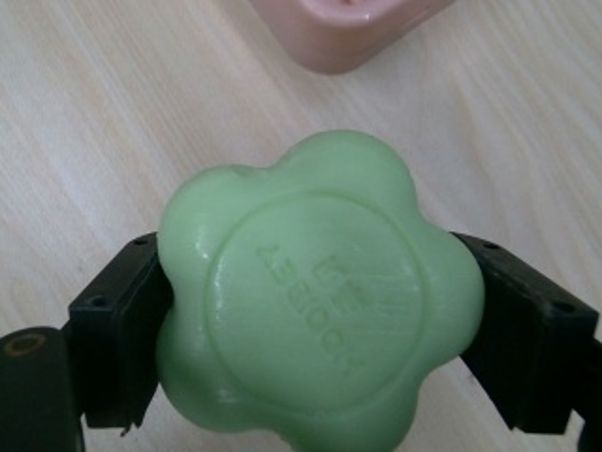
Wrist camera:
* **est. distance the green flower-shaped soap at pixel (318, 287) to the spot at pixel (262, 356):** 1.5 cm
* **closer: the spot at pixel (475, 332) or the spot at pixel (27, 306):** the spot at pixel (475, 332)
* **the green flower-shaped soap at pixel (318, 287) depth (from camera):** 6.9 cm
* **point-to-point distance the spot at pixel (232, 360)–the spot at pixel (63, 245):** 11.4 cm
